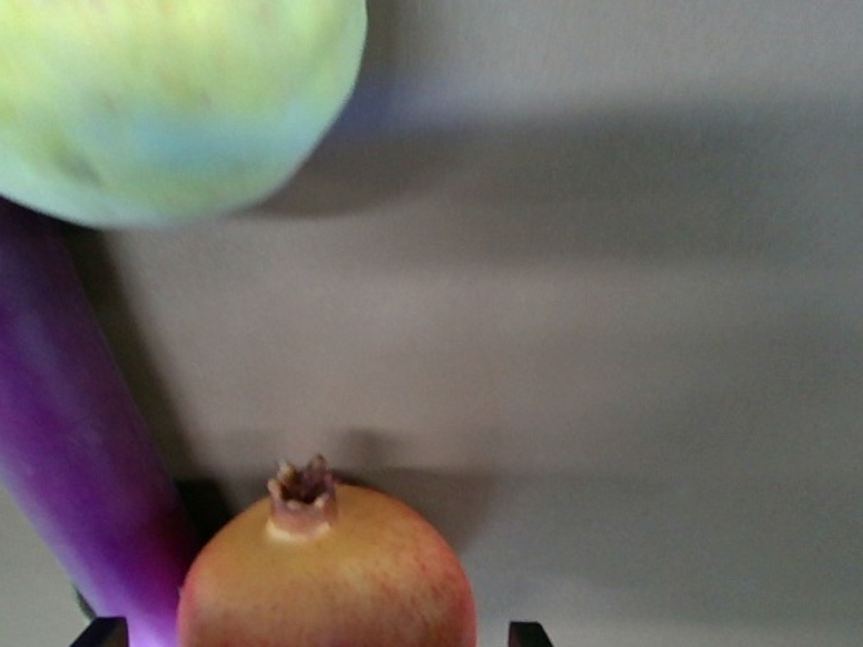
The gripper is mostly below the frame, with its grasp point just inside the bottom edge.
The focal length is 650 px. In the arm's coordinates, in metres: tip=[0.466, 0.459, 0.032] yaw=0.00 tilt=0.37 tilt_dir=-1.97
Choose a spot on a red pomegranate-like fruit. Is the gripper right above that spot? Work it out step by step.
Red pomegranate-like fruit: at (326, 616)
Spot straight below the gripper: (324, 636)
Error right in the picture ≈ 0.006 m
Error up in the picture ≈ 0.027 m
Picture right, in the arm's axes = (cos(yaw), sin(yaw)) = (cos(0.00), sin(0.00)) = (1.000, 0.000)
Picture up, in the arm's axes = (-sin(yaw), cos(yaw)) = (0.000, 1.000)
Move = error right × picture right + error up × picture up = 0.006 × (1.000, 0.000) + 0.027 × (0.000, 1.000) = (0.006, 0.027) m
Goal = tip + move = (0.466, 0.459) + (0.006, 0.027) = (0.472, 0.486) m
Distance to move = √(0.006² + 0.027²) = 0.028 m
Lined up (within 0.02 m)? 0.028 ≥ 0.02, so no
